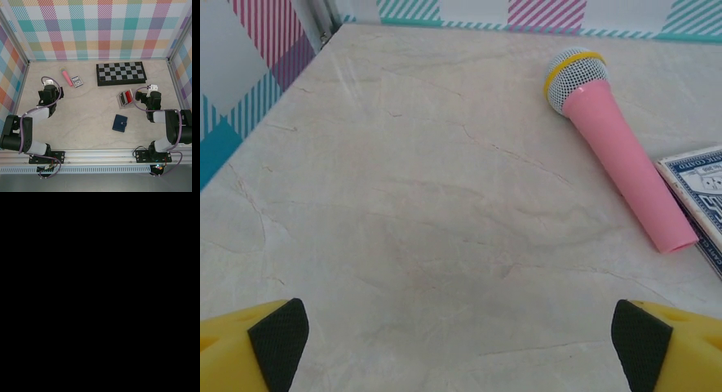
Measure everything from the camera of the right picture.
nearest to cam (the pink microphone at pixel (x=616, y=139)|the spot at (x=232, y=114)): pink microphone at pixel (x=616, y=139)
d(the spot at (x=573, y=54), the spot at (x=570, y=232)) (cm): 14.2
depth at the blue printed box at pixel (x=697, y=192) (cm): 20.6
